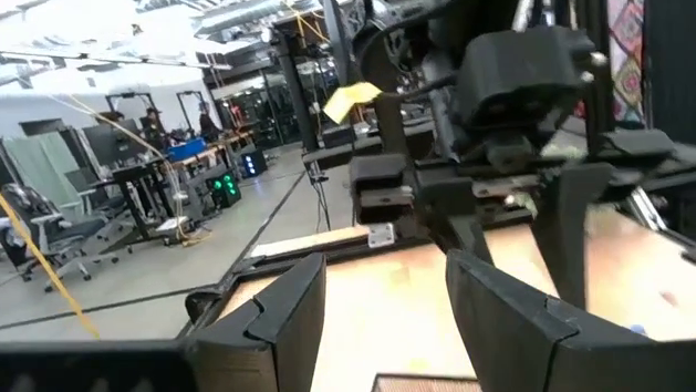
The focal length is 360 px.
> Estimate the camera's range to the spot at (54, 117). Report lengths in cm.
Maybe 471.2cm.
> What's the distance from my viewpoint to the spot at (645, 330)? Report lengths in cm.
Estimated at 37.0cm.
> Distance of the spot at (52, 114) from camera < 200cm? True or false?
false
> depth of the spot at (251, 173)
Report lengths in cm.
About 561.6cm from the camera.
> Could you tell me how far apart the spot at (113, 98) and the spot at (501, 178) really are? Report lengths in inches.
It's about 230.0in.
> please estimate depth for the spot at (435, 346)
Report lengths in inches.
The depth is 16.9in.
